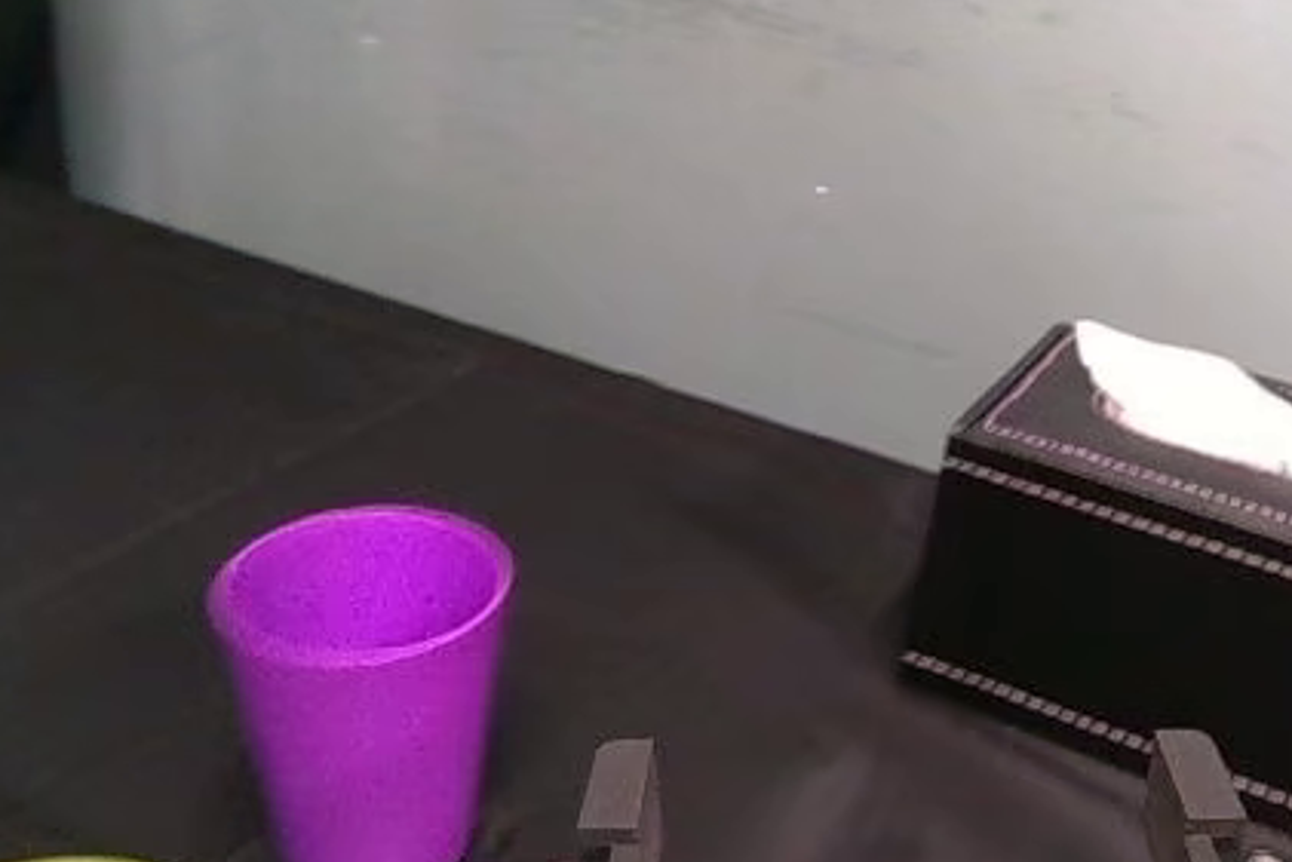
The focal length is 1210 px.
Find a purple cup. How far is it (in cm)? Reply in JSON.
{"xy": [357, 618], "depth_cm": 31.4}
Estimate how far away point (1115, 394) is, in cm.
39.1
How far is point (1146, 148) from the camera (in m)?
0.709
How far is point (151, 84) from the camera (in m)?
1.056
